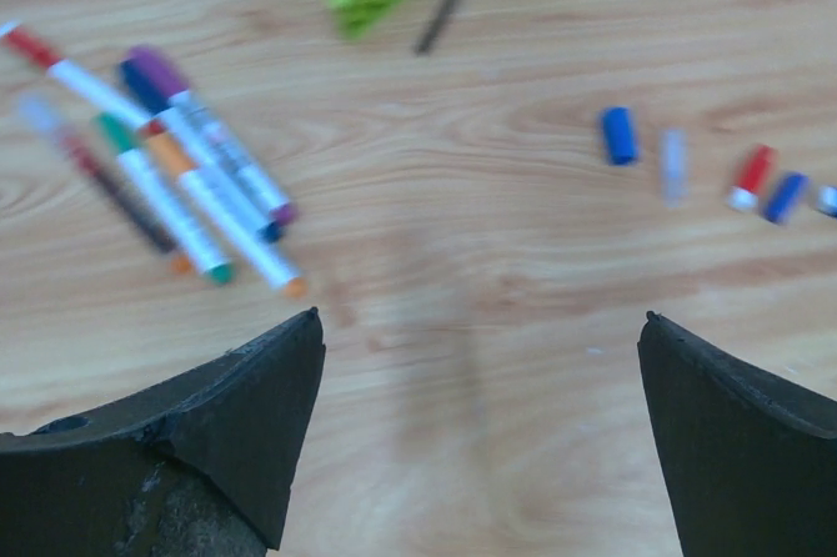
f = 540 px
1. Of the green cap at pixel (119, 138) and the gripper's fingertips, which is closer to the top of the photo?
the green cap at pixel (119, 138)
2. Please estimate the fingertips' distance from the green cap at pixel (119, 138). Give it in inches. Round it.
11in
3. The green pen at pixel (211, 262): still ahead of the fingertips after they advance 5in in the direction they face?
nope
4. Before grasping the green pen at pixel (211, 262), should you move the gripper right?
nope
